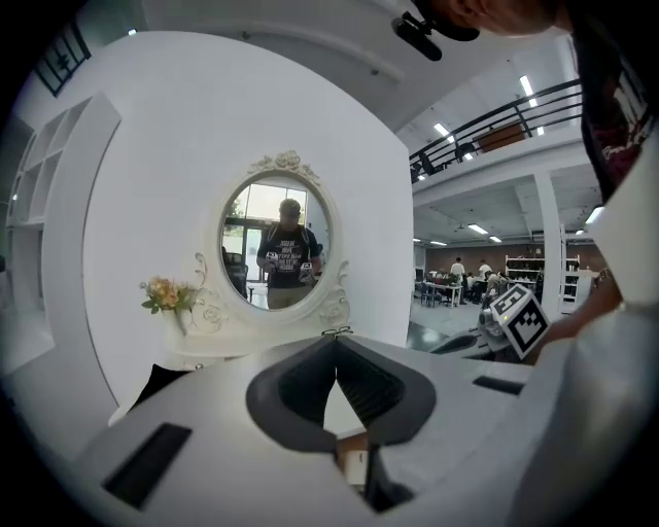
Need depth of the point at (442, 233) from the camera.
Looks like 5.10 metres.
Need depth of the point at (246, 151) from the camera.
Looks like 0.51 metres.
Need depth of the point at (457, 275) from the camera.
Looks like 4.76 metres.
Need depth of the point at (311, 325) from the camera.
Looks like 0.63 metres.
Need depth of the point at (445, 157) from the camera.
Looks like 2.70 metres.
Need depth of the point at (312, 217) from the camera.
Looks like 0.66 metres.
how far apart the point at (246, 151) and the point at (457, 275)
Roughly 6.61 metres in a straight line.
